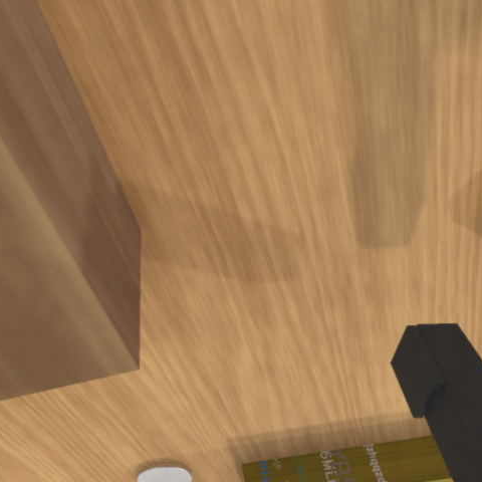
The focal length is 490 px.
Operator: How far left or right should I steer the arm to line up with the coin?
Robot: left: 4 millimetres
Operator: how far left or right do the fingers have to go to be in line with pixel (472, 107)
Robot: right: 54 millimetres
Operator: Approach-axis distance from fingertips to the coin, please.
Robot: 11 millimetres
Operator: Does the extended centerline of the gripper come within 48 millimetres of pixel (468, 172)?
Robot: no
Operator: How much more must the gripper move forward for its fingers to be level with pixel (472, 107)?
Robot: 16 millimetres
Operator: Distance of pixel (185, 225) from the gripper fingertips?
Robot: 28 millimetres
Operator: How far does the hand have to reach forward to get level with pixel (468, 172)?
Robot: 16 millimetres
